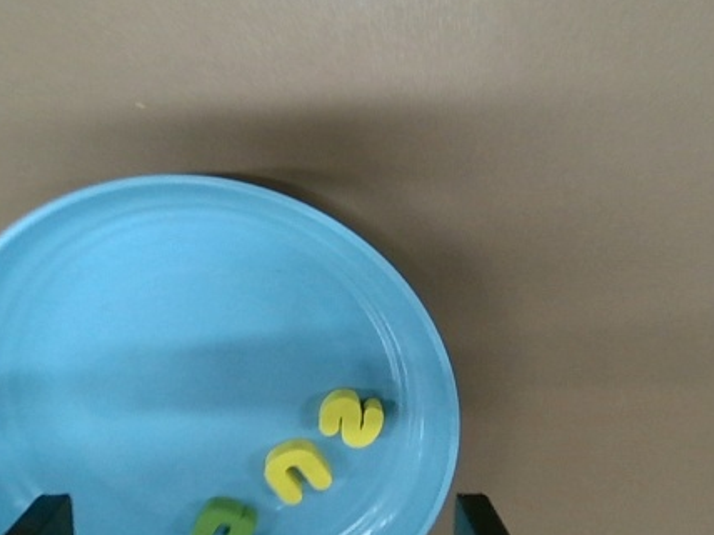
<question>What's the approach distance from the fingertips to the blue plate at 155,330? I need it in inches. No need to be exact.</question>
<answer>3 in ahead.</answer>
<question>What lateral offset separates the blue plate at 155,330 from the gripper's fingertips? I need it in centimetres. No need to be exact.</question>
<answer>5 cm to the left or so.</answer>
